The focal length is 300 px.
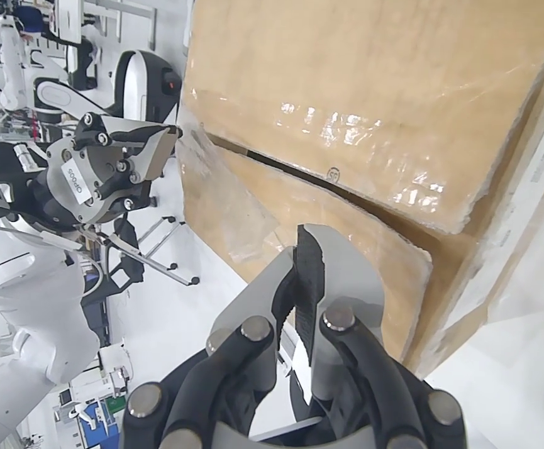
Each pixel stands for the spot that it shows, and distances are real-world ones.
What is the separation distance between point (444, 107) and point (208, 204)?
233mm

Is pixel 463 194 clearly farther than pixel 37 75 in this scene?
No

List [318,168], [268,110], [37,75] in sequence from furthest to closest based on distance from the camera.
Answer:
[37,75] → [268,110] → [318,168]

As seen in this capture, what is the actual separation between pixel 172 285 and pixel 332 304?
117.56 inches

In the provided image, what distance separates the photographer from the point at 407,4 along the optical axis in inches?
5.01

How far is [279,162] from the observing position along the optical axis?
0.23 m

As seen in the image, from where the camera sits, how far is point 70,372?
1.612 feet

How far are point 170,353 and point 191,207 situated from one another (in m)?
3.33

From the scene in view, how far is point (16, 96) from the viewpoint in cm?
160.1

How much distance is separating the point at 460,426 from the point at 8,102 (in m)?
2.16

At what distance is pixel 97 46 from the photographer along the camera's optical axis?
3.85 meters

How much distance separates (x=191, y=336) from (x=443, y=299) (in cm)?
280.7

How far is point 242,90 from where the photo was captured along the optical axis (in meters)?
0.24

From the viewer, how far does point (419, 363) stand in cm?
15.0

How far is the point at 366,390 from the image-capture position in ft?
0.21

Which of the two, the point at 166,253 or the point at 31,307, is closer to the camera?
the point at 31,307

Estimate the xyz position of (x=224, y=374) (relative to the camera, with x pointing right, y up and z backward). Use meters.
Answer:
(-0.012, -0.036, -0.072)

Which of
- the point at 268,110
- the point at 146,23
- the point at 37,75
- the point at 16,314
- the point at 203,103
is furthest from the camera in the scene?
the point at 146,23

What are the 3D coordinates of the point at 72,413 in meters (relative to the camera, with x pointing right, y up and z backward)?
(-3.545, -3.318, -5.203)

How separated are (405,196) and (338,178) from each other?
4.1 centimetres

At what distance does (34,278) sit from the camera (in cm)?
35.8

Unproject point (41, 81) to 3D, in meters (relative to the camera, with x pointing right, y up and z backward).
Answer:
(-1.341, 0.829, -1.852)
